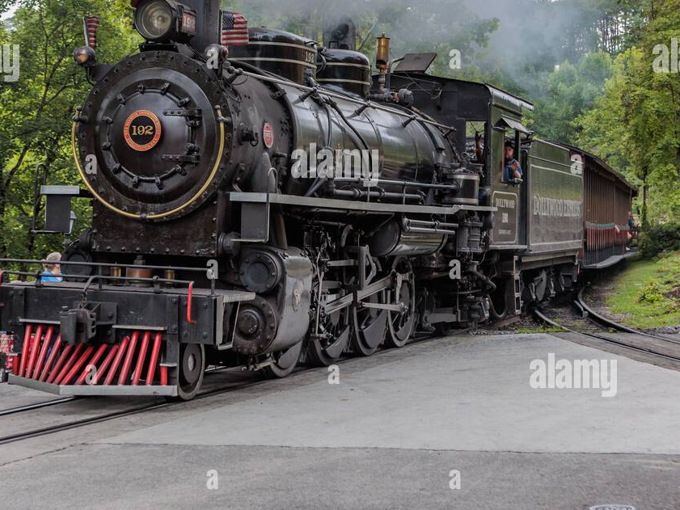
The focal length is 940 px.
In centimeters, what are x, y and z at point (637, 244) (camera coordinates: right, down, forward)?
(1097, -39, 3487)

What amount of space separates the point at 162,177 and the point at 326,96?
2614 millimetres

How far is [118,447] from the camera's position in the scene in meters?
6.74

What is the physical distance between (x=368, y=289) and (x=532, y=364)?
6.95 feet

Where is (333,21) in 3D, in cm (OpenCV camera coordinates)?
(-10, -367, 1463)

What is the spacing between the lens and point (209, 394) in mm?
9057

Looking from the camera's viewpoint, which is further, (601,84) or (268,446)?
(601,84)

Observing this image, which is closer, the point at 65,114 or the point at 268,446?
the point at 268,446

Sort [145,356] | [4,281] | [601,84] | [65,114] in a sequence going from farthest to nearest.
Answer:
1. [601,84]
2. [65,114]
3. [4,281]
4. [145,356]

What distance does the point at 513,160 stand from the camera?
49.2 feet

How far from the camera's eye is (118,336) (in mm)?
8260

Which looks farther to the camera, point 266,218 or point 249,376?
point 249,376

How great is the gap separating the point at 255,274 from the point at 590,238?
16479mm

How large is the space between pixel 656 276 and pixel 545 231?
7855 mm

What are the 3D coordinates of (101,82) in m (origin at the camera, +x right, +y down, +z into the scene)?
(-2.31, -1.67, 9.03)

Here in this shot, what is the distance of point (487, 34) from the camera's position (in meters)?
30.2

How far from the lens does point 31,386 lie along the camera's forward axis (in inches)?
329

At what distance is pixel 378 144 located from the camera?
437 inches

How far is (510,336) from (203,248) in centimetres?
604

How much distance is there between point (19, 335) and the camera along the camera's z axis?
28.2 ft

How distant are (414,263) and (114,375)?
18.3 ft

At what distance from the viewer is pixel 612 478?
19.0ft

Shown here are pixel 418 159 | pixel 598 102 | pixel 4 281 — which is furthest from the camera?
pixel 598 102
